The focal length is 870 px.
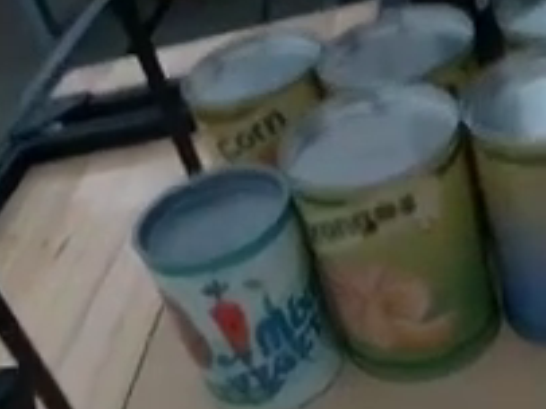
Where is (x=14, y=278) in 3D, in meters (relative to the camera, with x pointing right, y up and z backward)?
(-0.180, -0.052, -0.606)

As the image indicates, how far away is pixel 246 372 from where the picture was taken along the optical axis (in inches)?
13.38

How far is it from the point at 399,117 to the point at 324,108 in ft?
0.109

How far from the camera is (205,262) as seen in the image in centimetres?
31.3

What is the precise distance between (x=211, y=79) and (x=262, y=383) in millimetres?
143

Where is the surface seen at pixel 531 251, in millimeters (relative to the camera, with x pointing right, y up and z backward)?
(93, -17, -313)

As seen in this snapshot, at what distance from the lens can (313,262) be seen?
0.341 m

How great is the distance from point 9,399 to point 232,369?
25.2 cm

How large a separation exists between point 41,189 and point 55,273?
0.134 metres

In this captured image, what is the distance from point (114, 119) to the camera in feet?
2.402

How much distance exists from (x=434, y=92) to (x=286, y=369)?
121 mm

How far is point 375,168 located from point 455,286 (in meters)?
0.059

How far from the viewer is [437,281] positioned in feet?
1.050

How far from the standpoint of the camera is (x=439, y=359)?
339 mm

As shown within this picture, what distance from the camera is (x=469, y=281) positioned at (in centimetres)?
32.7

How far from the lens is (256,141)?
1.276 ft

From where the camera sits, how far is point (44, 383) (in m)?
0.324

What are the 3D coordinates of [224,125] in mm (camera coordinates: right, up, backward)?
(-21, 34, -387)
